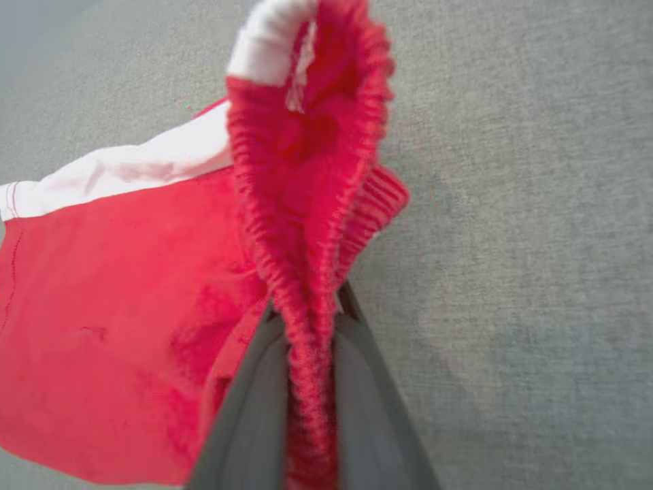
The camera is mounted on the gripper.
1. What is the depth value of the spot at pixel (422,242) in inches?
~5 inches
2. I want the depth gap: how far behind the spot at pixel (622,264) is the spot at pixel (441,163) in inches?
~1 inch
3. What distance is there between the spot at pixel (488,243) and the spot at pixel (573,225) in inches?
~1 inch
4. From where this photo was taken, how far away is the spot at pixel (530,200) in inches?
~5 inches
